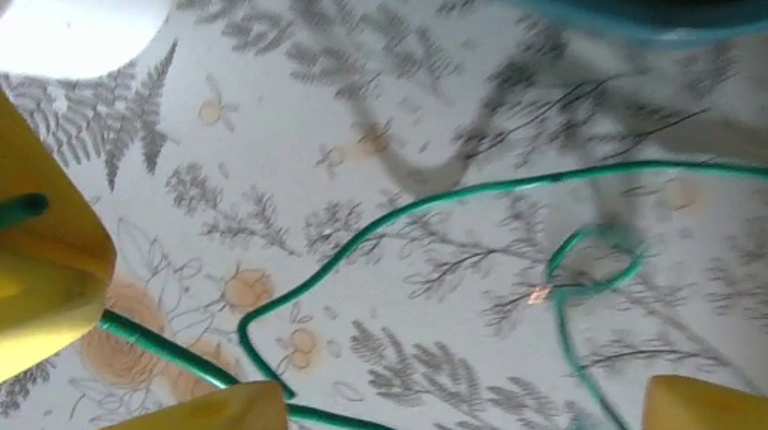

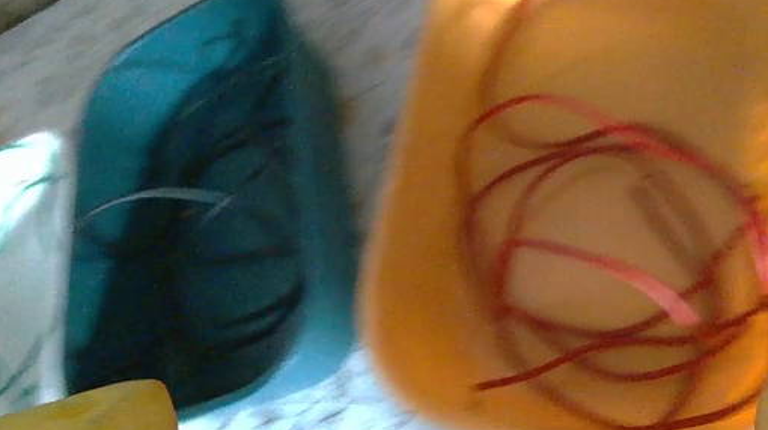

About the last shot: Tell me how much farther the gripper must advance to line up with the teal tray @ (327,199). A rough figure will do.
Approximately 0.20 meters.
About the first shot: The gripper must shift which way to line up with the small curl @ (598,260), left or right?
Right for the small curl @ (598,260).
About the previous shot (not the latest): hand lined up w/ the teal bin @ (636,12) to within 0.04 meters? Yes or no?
no
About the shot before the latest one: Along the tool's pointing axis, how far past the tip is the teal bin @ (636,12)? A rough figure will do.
It's 0.04 meters.
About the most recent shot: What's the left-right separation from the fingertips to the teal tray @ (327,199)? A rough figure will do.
My estimate is 0.07 meters to the left.
